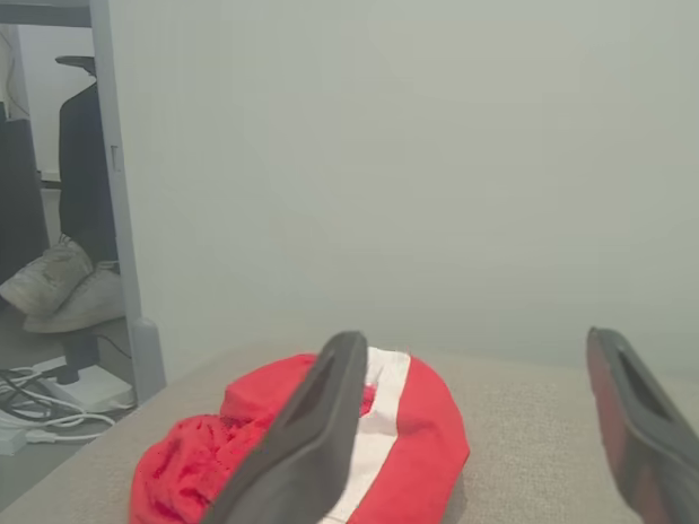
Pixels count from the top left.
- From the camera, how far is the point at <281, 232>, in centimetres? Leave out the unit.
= 84.1
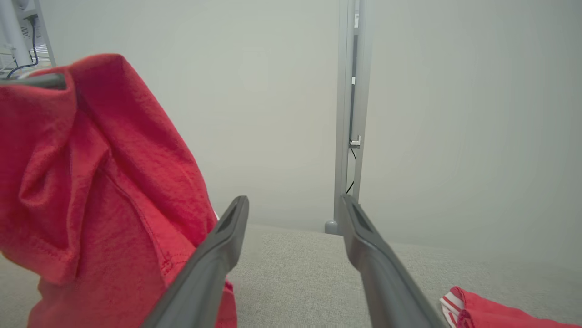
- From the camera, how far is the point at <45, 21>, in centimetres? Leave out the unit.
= 68.8
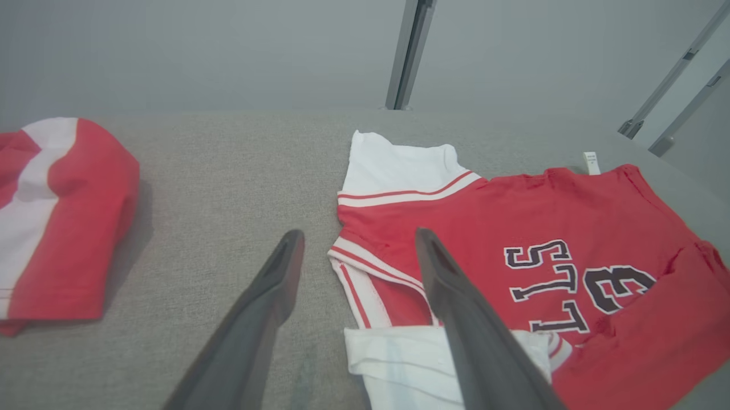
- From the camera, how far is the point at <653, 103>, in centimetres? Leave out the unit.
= 94.1
